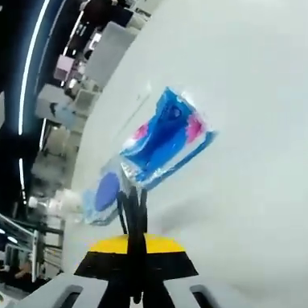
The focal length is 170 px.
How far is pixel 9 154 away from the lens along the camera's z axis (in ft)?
11.806

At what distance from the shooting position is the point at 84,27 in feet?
7.658

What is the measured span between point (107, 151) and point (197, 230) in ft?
1.200

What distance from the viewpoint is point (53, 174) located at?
466.9 cm

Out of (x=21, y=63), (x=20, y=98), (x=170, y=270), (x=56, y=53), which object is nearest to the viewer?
(x=170, y=270)

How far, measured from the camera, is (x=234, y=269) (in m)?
0.097

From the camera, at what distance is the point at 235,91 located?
0.153m

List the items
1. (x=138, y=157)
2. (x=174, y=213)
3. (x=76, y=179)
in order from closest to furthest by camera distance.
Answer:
(x=174, y=213) < (x=138, y=157) < (x=76, y=179)

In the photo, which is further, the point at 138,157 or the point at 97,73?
the point at 97,73

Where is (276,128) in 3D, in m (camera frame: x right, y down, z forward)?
(0.098, -0.020, 0.108)

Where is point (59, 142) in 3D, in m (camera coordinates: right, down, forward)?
(-2.901, -0.368, 4.701)

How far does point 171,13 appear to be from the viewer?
1.258 ft

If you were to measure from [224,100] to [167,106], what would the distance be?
0.214 feet

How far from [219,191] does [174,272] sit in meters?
0.093

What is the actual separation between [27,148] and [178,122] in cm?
581.2

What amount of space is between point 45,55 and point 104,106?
509.1cm

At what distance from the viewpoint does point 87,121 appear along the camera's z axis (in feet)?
3.455

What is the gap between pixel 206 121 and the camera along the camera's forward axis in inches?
6.85

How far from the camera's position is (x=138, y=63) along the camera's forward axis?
0.481m

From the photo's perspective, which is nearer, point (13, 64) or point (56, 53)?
point (13, 64)

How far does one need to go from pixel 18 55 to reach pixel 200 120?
14.559 ft

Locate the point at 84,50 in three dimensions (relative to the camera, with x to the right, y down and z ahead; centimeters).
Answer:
(-128.4, -204.1, 268.6)
